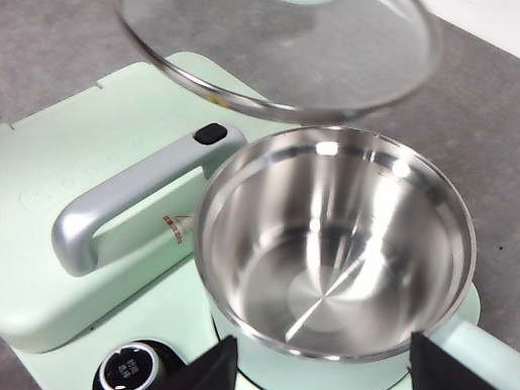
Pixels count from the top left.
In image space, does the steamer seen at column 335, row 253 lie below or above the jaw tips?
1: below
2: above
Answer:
2
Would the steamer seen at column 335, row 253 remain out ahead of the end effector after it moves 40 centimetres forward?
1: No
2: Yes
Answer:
1
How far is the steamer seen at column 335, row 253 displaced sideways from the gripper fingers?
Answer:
Right: 0.9 centimetres.
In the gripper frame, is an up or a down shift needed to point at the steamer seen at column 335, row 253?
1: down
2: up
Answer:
1
